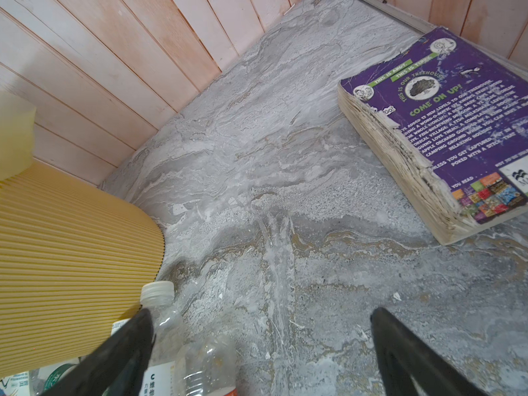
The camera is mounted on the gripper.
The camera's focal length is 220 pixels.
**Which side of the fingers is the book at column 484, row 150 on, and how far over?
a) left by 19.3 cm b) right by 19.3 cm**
b

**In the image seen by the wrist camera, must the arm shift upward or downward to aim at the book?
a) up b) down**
a

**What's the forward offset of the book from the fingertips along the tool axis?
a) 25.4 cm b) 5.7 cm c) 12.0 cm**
c

